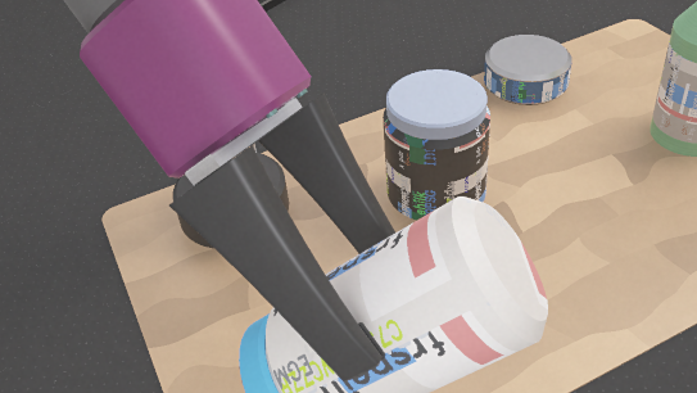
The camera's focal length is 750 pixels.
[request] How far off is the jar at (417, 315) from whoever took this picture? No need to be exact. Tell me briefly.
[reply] Depth: 27 centimetres.
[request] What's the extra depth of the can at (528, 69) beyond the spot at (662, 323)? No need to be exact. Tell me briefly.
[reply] Approximately 19 centimetres.
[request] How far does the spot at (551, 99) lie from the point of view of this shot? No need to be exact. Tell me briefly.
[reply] 73 centimetres.
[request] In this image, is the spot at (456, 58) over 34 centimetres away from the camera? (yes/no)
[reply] Yes.
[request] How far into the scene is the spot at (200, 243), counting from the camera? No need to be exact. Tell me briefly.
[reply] 62 centimetres from the camera.
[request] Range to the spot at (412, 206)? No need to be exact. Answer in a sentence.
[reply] The depth is 61 centimetres.
